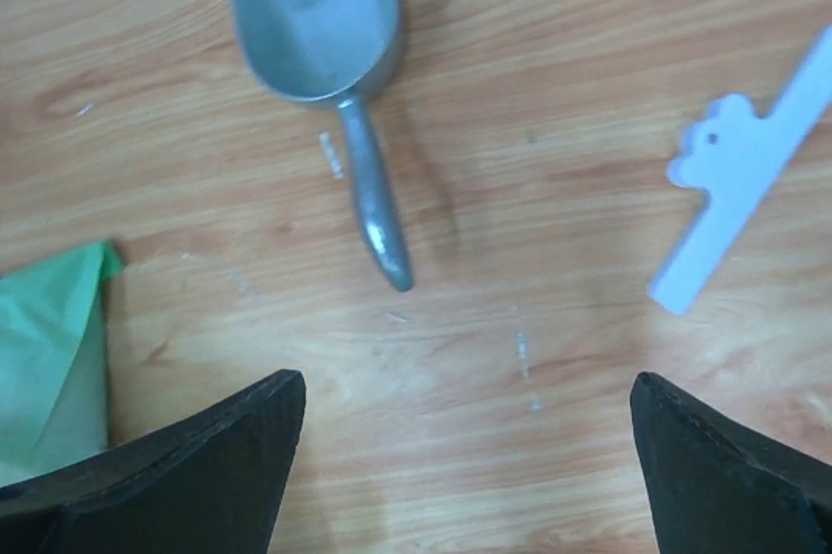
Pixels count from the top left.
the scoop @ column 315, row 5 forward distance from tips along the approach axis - 23 cm
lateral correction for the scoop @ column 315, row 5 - left 8 cm
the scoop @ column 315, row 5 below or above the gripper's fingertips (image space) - above
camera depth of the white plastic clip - 27 cm
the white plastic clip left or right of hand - right
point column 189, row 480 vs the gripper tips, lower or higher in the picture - lower
